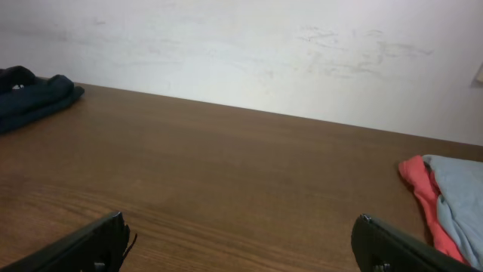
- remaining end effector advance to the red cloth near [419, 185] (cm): 23.7
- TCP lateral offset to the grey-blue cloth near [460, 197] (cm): right by 30.9
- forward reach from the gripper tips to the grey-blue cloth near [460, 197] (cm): 20.3
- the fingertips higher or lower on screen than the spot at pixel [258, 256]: higher
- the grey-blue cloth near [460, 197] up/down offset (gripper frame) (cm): down by 14.9
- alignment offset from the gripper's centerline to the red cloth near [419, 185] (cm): right by 27.5 and down by 15.4
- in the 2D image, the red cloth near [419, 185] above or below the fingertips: above
